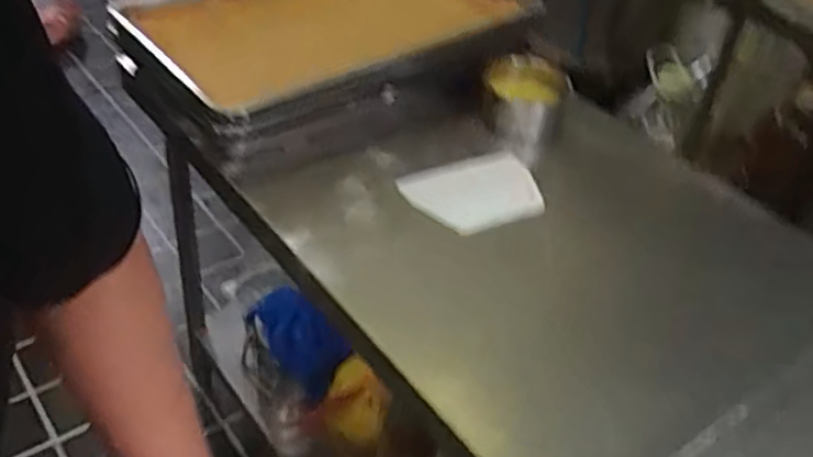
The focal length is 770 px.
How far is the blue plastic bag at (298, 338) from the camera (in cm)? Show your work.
Endpoints: (255, 302), (330, 384)
True span ≈ 19.2 cm
Span in the image = √((330 − 255)² + (384 − 302)²) = 111 px
Depth = focal length × true span ÷ span in the image = 770 × 19.2 ÷ 111 = 133.2 cm
